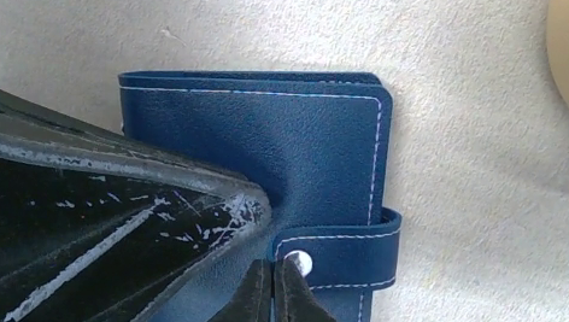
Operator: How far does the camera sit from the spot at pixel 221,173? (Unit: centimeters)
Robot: 13.5 cm
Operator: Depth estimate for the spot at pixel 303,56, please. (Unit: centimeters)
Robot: 15.5 cm
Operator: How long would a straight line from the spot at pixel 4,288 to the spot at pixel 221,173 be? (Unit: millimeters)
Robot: 56 mm
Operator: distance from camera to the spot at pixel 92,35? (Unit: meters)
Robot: 0.159 m
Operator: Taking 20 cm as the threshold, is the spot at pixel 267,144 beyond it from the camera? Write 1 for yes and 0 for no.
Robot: 0
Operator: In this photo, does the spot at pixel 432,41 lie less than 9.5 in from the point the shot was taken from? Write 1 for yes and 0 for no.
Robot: 1
